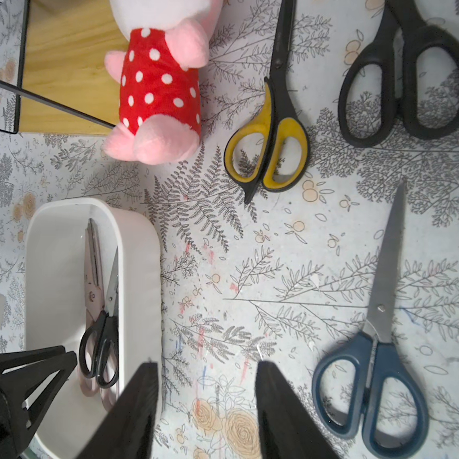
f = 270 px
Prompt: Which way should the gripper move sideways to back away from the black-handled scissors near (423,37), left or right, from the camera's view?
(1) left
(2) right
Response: (1) left

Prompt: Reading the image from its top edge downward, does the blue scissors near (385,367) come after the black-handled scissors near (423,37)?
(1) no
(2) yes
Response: (2) yes

